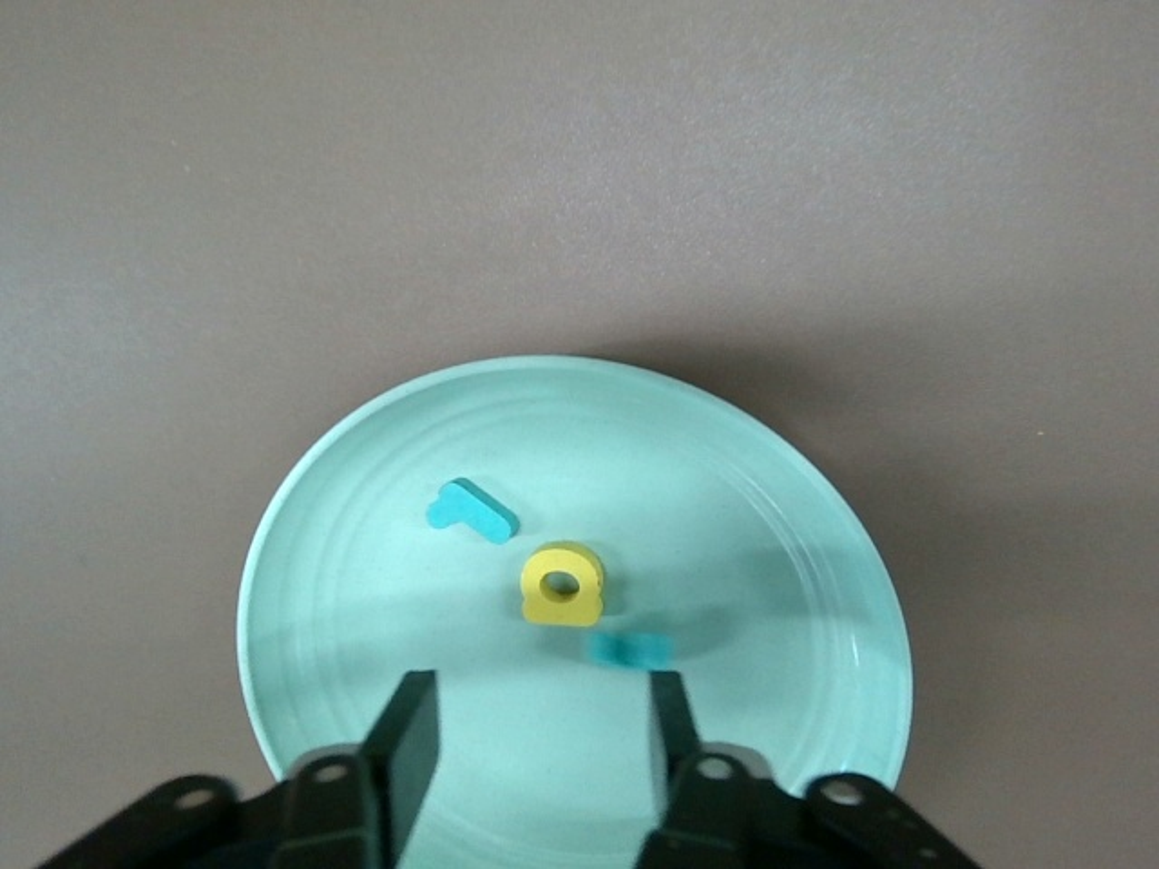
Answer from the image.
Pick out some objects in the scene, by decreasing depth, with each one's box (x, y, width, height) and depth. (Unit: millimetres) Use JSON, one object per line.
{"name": "light turquoise plate", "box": [237, 357, 674, 512], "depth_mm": 215}
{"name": "yellow letter", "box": [522, 541, 81, 85], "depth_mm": 211}

